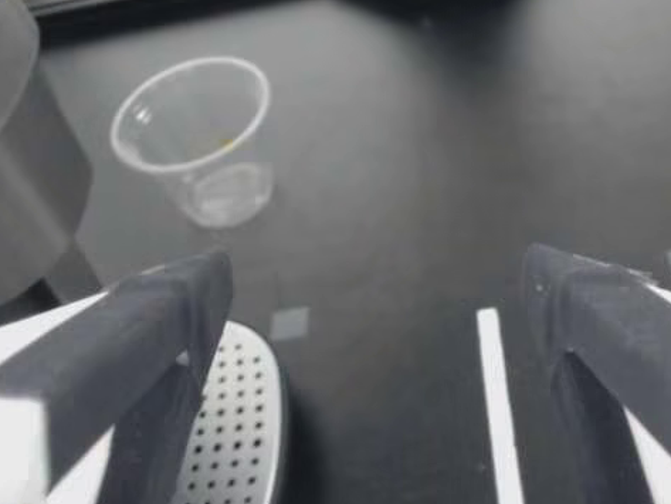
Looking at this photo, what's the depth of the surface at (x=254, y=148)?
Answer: 0.492 m
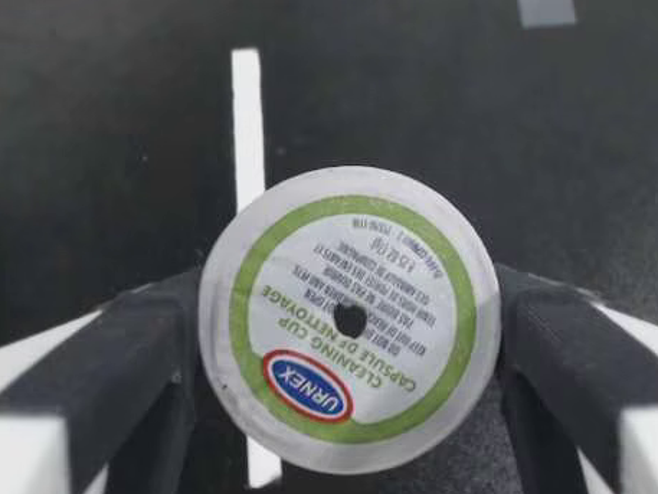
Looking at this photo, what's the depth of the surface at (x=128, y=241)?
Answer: 0.275 m
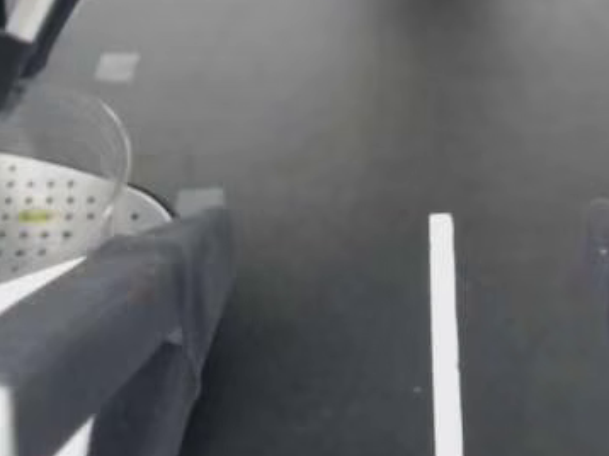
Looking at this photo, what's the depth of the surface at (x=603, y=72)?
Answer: 0.489 m
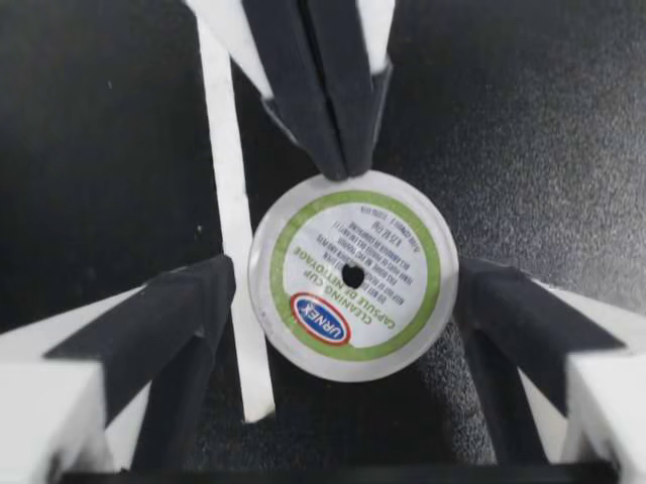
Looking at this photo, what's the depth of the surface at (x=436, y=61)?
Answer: 0.186 m
